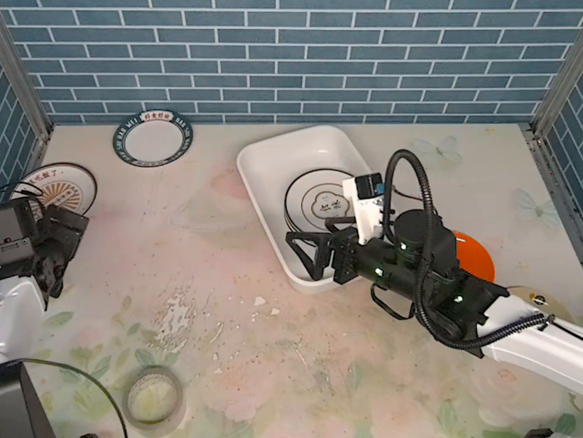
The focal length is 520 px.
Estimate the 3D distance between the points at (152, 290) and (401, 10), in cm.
73.2
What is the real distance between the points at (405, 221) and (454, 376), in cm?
39.8
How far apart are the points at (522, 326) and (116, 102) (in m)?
1.00
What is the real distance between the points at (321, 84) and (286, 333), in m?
0.57
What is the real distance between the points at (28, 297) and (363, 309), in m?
0.58
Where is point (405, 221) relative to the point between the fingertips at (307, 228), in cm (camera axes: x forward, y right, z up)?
-15.6, 10.9, 2.5
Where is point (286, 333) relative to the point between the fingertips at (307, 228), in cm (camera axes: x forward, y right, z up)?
13.6, -2.7, -19.9
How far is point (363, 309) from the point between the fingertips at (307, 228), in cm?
26.1
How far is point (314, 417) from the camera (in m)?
0.83
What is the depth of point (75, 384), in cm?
86.7
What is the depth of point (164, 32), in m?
1.09
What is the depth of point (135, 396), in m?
0.84
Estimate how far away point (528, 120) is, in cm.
129.0
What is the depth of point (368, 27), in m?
1.08
